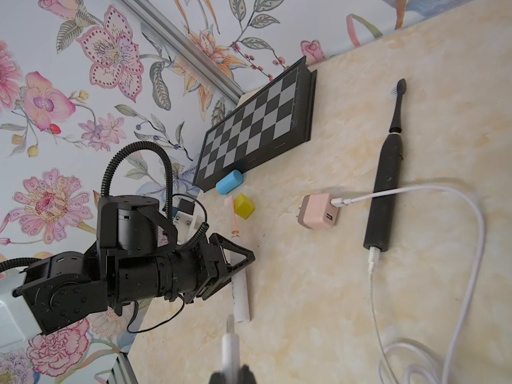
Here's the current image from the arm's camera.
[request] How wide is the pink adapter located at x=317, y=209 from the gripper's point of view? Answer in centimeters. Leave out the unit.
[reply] 4.9
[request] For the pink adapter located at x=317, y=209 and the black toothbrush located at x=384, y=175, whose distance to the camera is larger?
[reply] pink adapter
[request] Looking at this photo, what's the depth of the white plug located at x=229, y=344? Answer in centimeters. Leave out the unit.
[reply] 9.1
